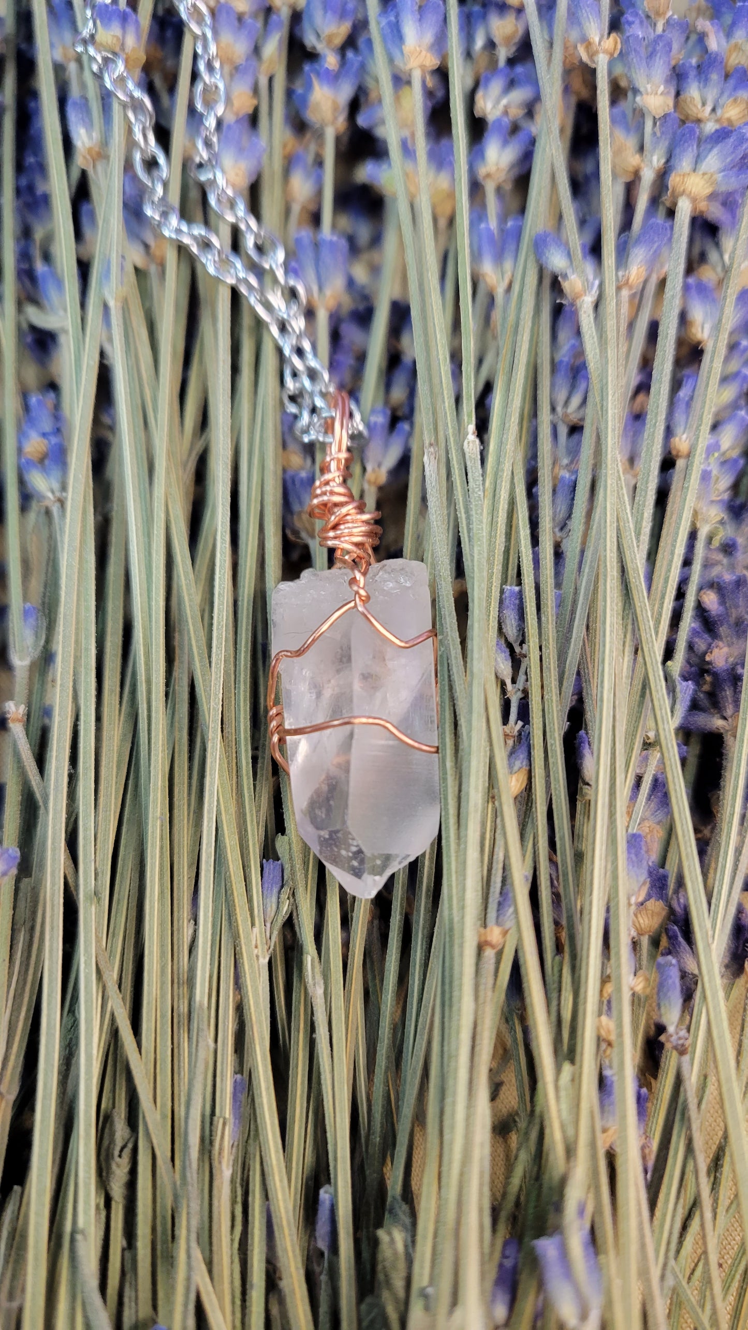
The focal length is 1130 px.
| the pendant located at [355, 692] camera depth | 3.8 inches |
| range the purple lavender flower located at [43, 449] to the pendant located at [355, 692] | 1.5 inches |
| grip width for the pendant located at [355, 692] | 0.6 inches |
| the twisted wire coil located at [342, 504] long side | 0.7 inches |
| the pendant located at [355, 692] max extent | 1.7 inches |
